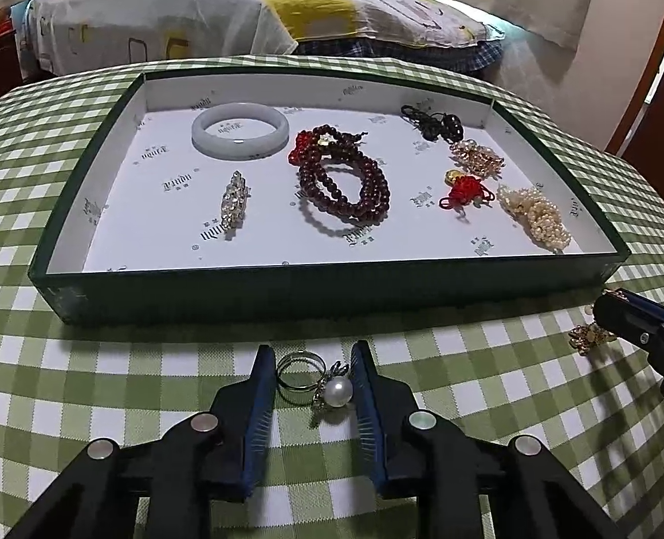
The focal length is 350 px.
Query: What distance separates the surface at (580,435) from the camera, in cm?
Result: 12.7
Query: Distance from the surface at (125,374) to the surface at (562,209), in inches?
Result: 12.1
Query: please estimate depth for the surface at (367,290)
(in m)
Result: 0.137
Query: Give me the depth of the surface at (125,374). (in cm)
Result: 11.5
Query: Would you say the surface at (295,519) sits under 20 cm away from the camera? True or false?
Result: True.
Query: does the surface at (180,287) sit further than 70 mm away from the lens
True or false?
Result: True.
